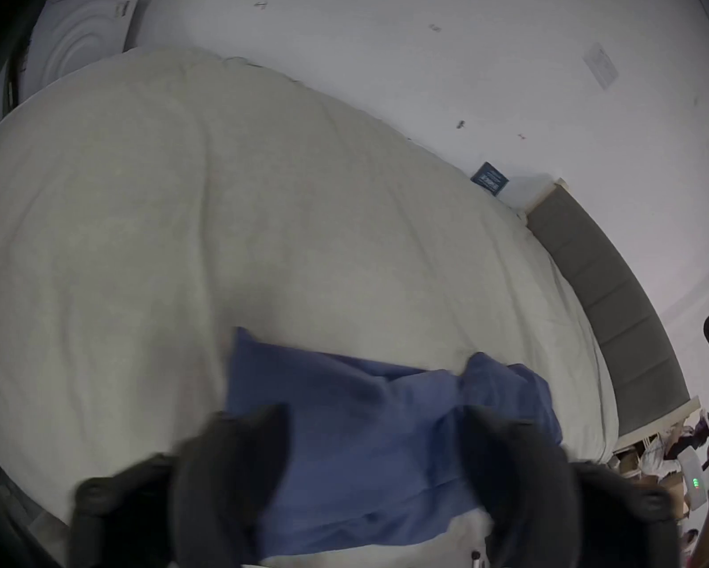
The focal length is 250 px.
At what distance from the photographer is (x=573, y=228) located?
0.802 metres

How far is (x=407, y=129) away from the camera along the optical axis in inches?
36.60

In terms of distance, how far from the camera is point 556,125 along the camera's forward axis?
77.2cm

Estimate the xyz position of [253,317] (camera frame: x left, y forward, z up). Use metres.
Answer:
(0.085, 0.203, -0.027)

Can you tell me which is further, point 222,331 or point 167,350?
point 222,331

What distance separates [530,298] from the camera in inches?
20.69

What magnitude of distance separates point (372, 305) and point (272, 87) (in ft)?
2.271

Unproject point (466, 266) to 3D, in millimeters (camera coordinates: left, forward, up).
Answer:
(-206, 437, 33)

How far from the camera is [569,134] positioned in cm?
78.1

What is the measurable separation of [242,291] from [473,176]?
1.205 meters

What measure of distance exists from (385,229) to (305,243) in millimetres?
143

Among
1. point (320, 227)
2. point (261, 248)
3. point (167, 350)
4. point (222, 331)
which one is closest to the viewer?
point (167, 350)

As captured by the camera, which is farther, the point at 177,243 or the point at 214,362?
the point at 177,243

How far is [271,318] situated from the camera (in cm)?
21.1

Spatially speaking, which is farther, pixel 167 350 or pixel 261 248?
pixel 261 248

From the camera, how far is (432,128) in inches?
35.99

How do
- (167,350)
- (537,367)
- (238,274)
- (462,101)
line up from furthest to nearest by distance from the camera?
(462,101) → (537,367) → (238,274) → (167,350)

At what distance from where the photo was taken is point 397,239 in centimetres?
37.3

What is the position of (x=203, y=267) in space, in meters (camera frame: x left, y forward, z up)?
(0.135, 0.202, 0.016)

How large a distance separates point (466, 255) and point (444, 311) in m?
0.189

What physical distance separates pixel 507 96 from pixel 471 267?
91.8 cm

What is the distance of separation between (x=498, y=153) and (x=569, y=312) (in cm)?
78.3

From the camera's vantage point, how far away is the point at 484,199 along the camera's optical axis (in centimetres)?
86.6
